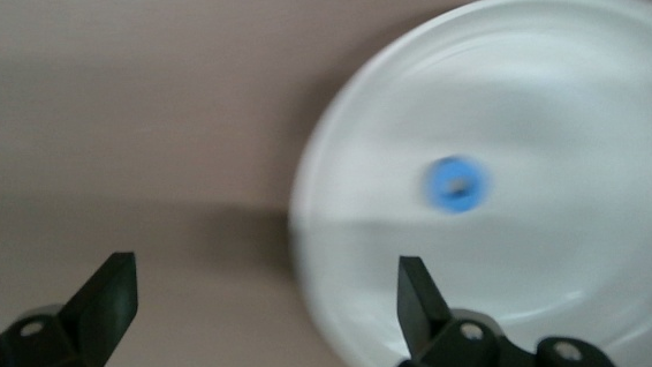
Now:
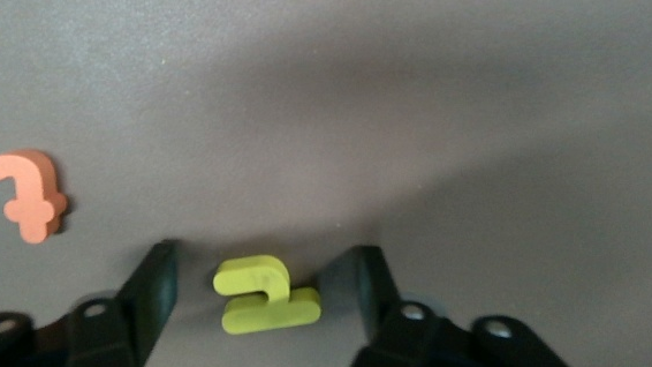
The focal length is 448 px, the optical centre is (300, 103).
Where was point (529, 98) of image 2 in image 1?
[67, 240]
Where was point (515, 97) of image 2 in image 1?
[59, 236]
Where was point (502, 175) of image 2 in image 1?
[43, 275]
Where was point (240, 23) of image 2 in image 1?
out of view
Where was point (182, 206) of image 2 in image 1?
out of view
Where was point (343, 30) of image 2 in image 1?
out of view
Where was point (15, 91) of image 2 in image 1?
out of view
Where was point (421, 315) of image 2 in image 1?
on the gripper
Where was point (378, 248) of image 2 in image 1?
on the gripper
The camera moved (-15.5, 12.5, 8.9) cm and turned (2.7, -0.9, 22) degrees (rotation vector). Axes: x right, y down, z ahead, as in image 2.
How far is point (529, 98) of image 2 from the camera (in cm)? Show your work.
Match in image 1: (67, 240)
Lens distortion: small
Without the rotation = (67, 240) rotated by (-2.7, 0.9, -22) degrees = (144, 340)
Parallax in x = 144 - 529 = -385 px
Pixels from centre = 144 - 300 = -156 px
Depth = (focal length * move right - pixels from centre * move ahead) / parallax = (448 * (-15.5) - (-156) * 8.9) / (-385) = (-6944 - (-1388.4)) / (-385) = -5555.6 / (-385) = 14.4 cm
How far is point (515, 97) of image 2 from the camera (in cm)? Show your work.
Match in image 1: (59, 236)
Lens distortion: small
Without the rotation = (59, 236) rotated by (-2.7, 0.9, -22) degrees = (135, 339)
Parallax in x = 135 - 515 = -380 px
Pixels from centre = 135 - 300 = -165 px
Depth = (focal length * move right - pixels from centre * move ahead) / parallax = (448 * (-15.5) - (-165) * 8.9) / (-380) = (-6944 - (-1468.5)) / (-380) = -5475.5 / (-380) = 14.4 cm
